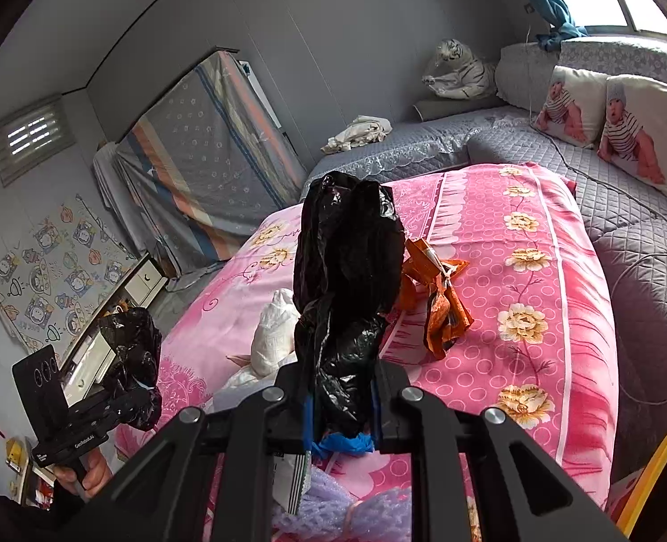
Could you tell me how far apart the point at (274, 204) and the point at (343, 106) really are?

Roughly 1.0 m.

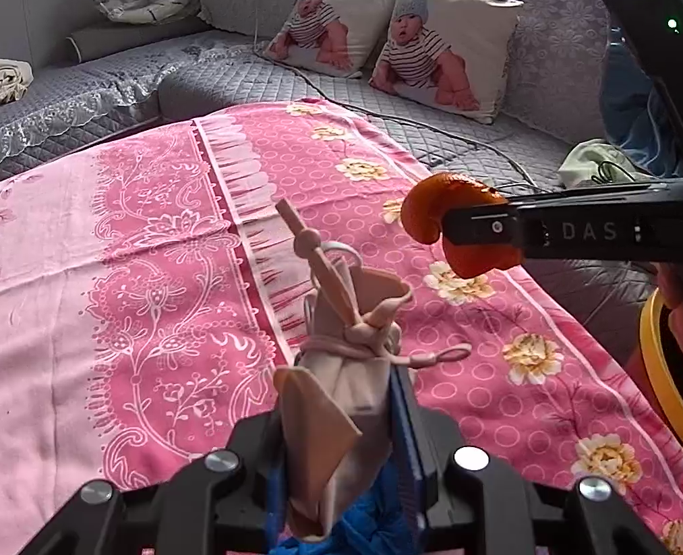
Could you tell me how far apart the point at (338, 393) and the point at (164, 20) really are?

Roughly 2.2 m.

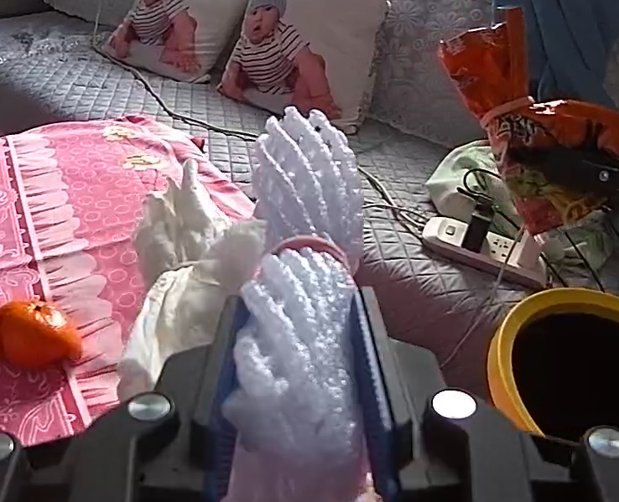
Could you tell me how far apart the point at (282, 90) and the point at (12, 196) really are?

Roughly 0.8 m.

